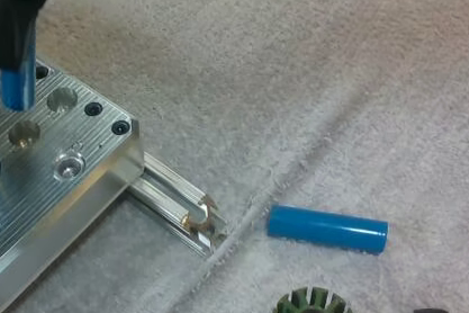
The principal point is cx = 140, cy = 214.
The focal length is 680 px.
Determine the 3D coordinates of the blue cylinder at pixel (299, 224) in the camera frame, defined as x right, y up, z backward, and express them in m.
(0.091, -0.005, -0.392)
